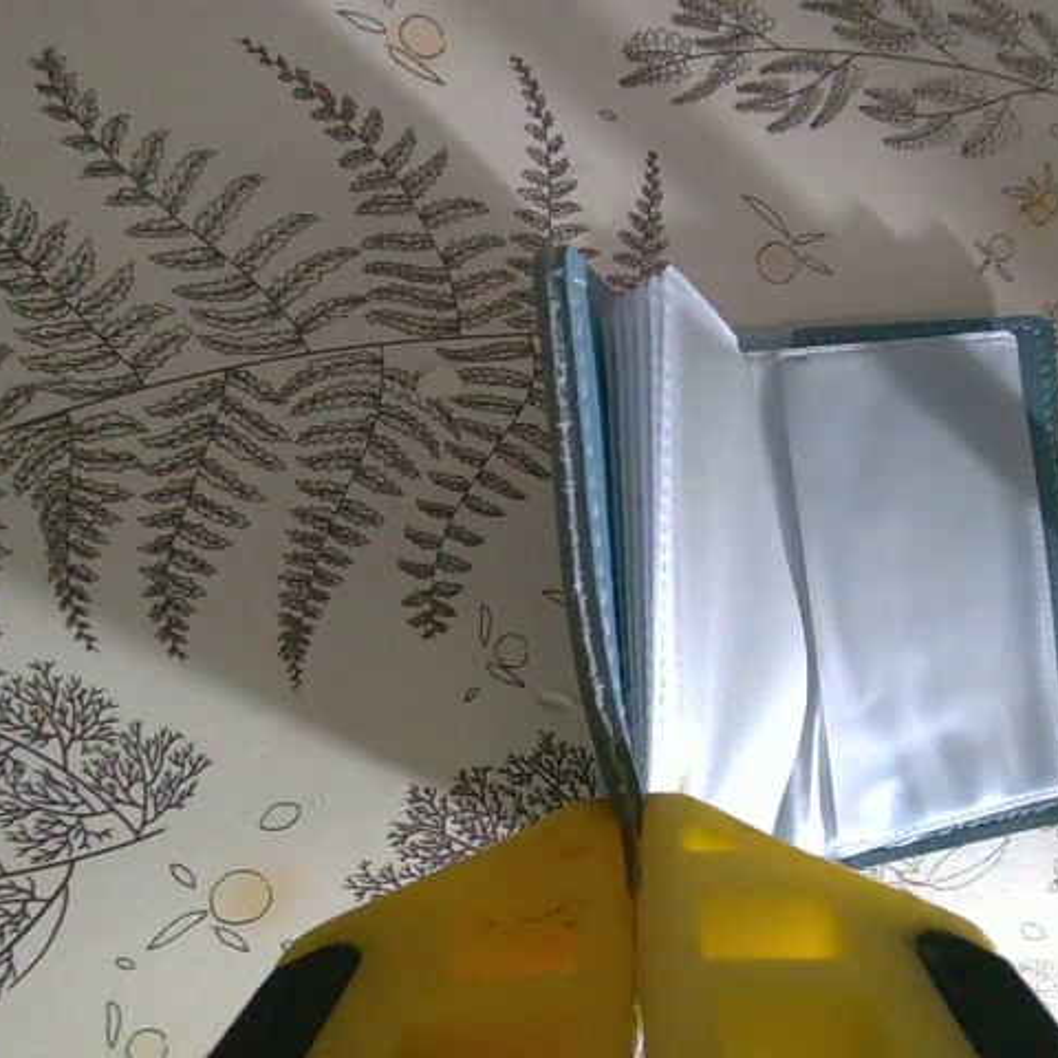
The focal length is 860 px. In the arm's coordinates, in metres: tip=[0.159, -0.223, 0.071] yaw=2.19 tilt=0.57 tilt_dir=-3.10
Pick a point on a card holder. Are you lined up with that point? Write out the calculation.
Card holder: at (829, 556)
Spot straight below the gripper: (524, 734)
Error right in the image ≈ 0.057 m
Error up in the image ≈ 0.030 m
Image right, in the arm's axes = (cos(yaw), sin(yaw)) = (cos(2.19), sin(2.19)) = (-0.580, 0.814)
Image up, in the arm's axes = (-sin(yaw), cos(yaw)) = (-0.814, -0.580)
Move = error right * image right + error up * image up = 0.057 * (-0.580, 0.814) + 0.030 * (-0.814, -0.580) = (-0.057, 0.029) m
Goal = tip + move = (0.159, -0.223) + (-0.057, 0.029) = (0.102, -0.194) m
Distance to move = sqrt((-0.057)^2 + 0.029^2) = 0.064 m
Lined up (within 0.02 m)? 0.064 >= 0.02, so no
